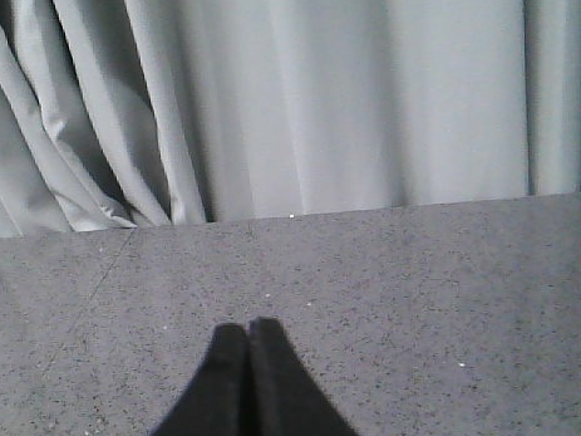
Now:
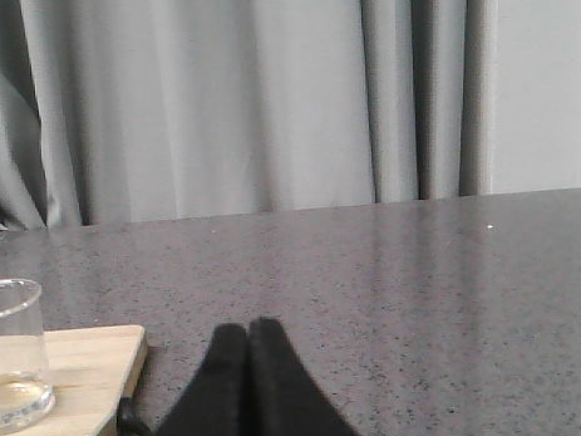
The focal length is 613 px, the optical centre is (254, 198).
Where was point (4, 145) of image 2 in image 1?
[124, 152]
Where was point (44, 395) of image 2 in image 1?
out of view
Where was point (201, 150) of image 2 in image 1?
[327, 145]
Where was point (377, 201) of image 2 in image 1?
[531, 193]
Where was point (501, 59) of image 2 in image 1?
out of view
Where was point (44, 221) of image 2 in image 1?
[169, 218]
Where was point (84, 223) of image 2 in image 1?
[208, 219]
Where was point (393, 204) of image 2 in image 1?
[551, 196]
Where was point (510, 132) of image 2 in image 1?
out of view
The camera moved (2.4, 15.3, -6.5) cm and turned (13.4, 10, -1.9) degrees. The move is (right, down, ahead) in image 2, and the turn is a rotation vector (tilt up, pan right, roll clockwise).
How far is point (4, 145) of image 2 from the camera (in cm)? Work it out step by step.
Match in image 1: (124, 152)
Lens distortion: small
With the camera's turn undone = (124, 152) rotated by (-13.4, -10, 1.9) degrees = (4, 292)
Disparity in y = 292 - 145 = 147 px
Pixels from centre = 292 - 198 = 94 px
Depth = (focal length × move down - pixels from centre × move ahead) / disparity = (613 × 15.3 - 94 × (-6.5)) / 147 = (9378.9 - (-611)) / 147 = 9989.9 / 147 = 68.0 cm
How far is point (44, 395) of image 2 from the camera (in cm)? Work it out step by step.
Match in image 1: out of view, so can't triangulate
Estimated depth ≈ 31.3 cm
